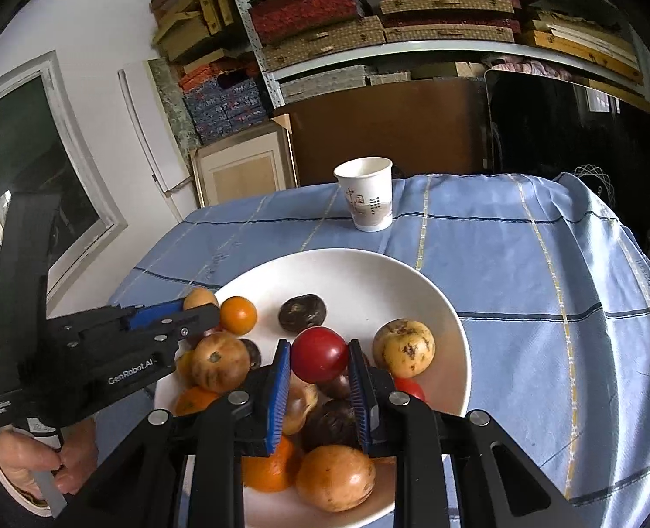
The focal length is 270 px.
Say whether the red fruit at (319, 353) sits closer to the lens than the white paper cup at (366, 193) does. yes
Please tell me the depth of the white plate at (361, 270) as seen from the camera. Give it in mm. 255
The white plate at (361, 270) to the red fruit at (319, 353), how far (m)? 0.151
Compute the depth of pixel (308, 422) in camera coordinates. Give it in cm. 14.7
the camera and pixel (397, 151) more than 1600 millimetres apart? no
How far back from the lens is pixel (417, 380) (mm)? 169
